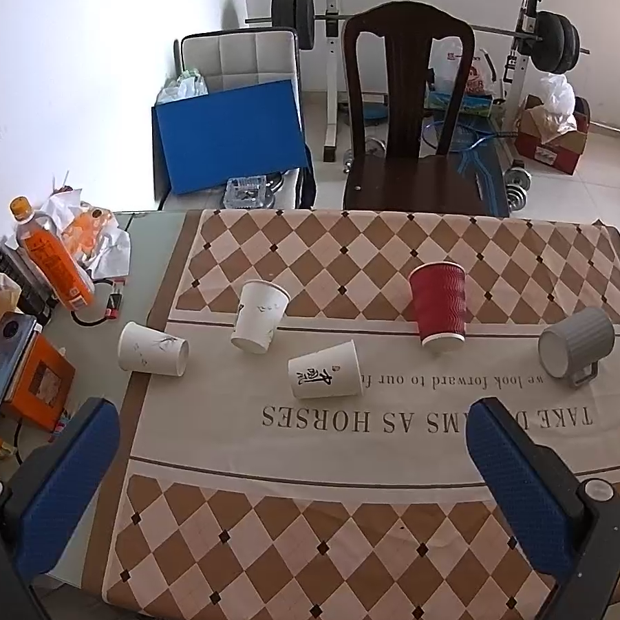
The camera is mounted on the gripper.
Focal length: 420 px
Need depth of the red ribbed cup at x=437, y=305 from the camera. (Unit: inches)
22.4 in
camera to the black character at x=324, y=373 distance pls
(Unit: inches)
20.8 in
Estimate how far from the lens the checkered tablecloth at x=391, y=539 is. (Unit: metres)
0.438 m
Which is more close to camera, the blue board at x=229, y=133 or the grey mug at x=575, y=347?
The grey mug
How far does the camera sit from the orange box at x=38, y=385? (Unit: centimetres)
52.2 cm
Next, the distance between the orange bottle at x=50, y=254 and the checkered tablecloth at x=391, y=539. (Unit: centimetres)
62.9 cm
